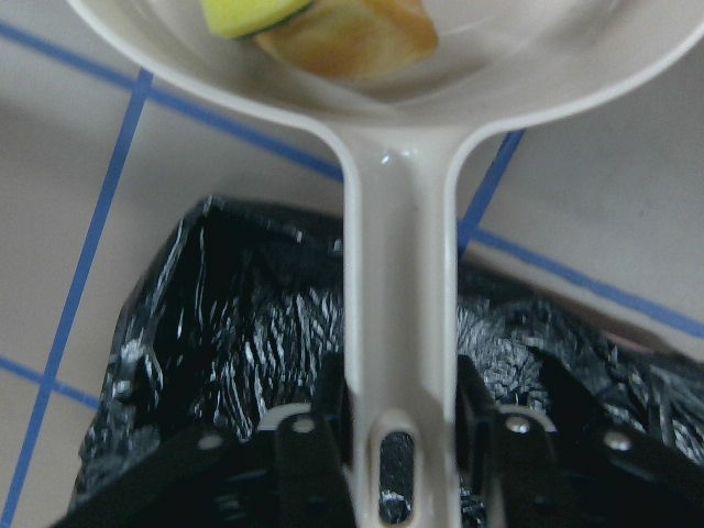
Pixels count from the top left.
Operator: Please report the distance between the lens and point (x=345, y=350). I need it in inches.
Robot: The depth is 5.5 inches.
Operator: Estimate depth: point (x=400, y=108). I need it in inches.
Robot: About 7.0 inches.
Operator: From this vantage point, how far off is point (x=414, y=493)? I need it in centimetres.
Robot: It's 14.1 centimetres away.
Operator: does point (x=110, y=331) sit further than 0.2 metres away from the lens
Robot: yep
